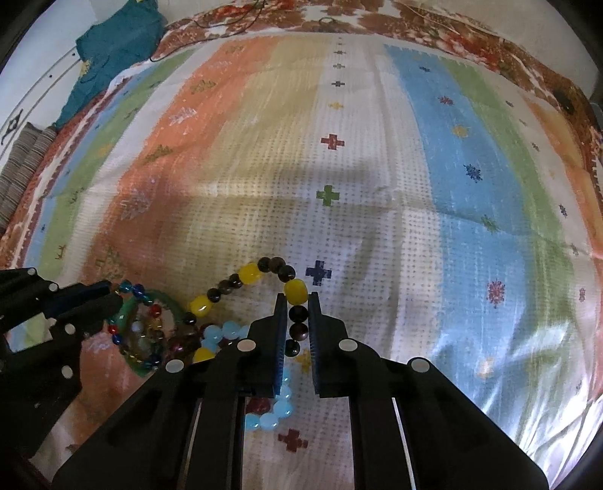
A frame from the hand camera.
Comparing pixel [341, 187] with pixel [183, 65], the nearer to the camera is pixel [341, 187].
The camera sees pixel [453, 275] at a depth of 0.14 m.
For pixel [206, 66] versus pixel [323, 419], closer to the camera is pixel [323, 419].
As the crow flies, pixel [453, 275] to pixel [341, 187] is 0.10 m.
